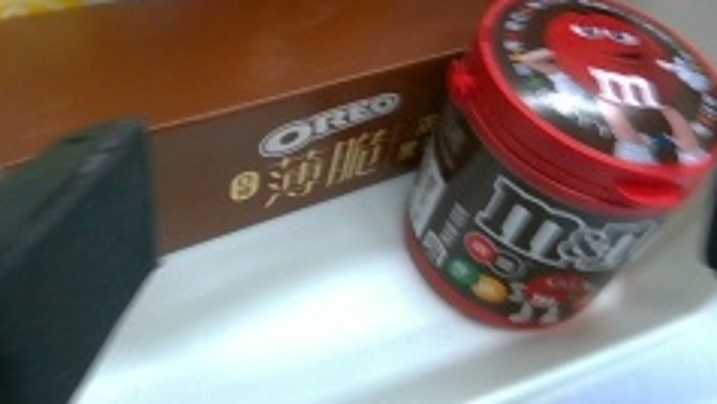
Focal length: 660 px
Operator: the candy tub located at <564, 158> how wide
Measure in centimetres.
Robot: 6.4 cm, roughly.
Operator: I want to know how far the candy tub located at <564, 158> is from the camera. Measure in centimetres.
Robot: Estimated at 14.2 cm.
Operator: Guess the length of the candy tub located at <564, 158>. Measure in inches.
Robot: Probably 3.7 in.
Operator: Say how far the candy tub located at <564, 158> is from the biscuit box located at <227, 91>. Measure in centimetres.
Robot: It's about 8.0 cm.
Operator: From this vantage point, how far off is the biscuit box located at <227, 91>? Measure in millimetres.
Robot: Around 159 mm.
